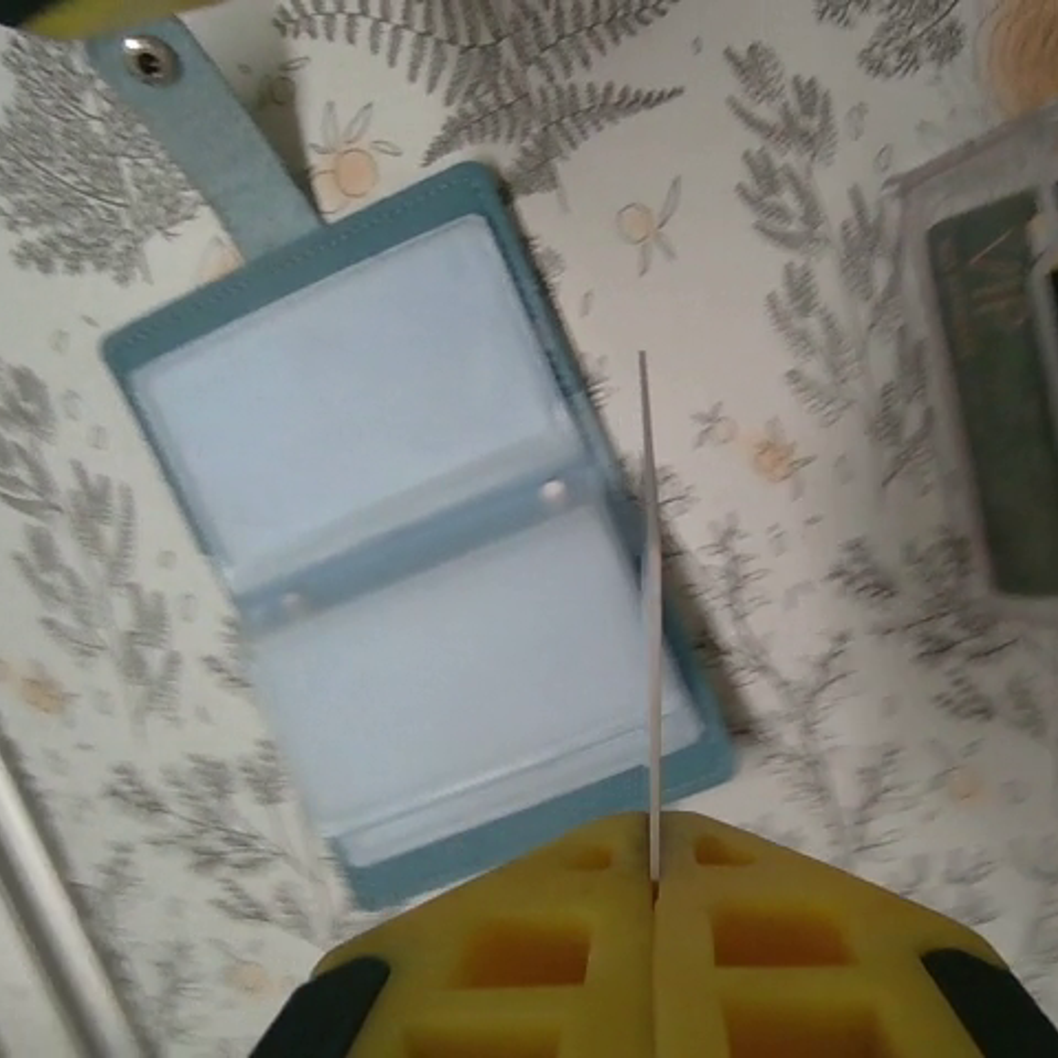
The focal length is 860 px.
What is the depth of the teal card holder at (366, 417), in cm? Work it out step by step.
Physical size: about 10.5 cm
Edge pixels: (241, 623), (616, 456)
Size in the image = sqrt((616 - 241)^2 + (623 - 456)^2) = 411 px
Depth = focal length * physical size / size in the image = 860 * 10.5 / 411 = 22.0 cm
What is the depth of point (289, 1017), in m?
0.057
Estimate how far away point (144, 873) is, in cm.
23.6
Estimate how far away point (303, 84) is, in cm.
19.8
